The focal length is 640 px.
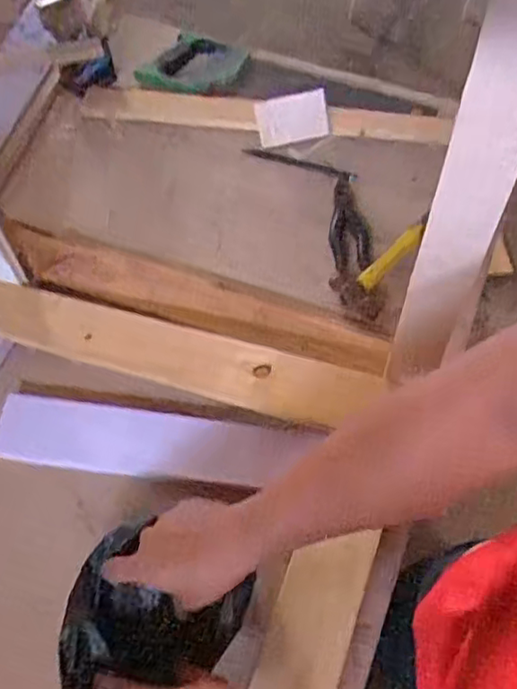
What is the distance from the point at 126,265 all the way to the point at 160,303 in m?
0.082

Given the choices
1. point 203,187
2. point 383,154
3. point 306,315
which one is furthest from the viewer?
point 203,187

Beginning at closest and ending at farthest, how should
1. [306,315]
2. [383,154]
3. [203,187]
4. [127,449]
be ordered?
[127,449], [306,315], [383,154], [203,187]

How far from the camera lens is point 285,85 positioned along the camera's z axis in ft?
3.585

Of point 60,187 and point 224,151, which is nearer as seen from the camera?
point 224,151

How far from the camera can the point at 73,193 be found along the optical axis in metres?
1.168

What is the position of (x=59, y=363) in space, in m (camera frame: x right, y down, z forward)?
(-0.231, 0.027, 0.768)

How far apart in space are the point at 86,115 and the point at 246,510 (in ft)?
2.439

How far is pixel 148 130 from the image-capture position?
1010mm

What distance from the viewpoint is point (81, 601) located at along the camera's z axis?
1.885ft

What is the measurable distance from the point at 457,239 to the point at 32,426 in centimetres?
49.6

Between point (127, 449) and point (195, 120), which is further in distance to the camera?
point (195, 120)

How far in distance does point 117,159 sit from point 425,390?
78.7 cm

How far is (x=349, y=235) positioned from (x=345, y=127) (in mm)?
180

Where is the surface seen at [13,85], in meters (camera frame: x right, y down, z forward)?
(-0.356, -0.371, 1.027)

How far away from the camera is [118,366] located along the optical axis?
0.751m

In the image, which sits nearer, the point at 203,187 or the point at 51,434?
the point at 51,434

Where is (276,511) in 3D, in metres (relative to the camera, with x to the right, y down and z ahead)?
(0.016, 0.139, 0.511)

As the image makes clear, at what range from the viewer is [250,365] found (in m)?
0.722

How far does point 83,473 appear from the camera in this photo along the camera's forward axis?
2.345ft

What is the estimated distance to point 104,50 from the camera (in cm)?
100.3

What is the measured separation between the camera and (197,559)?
0.537m

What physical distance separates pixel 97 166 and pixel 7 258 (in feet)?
1.287
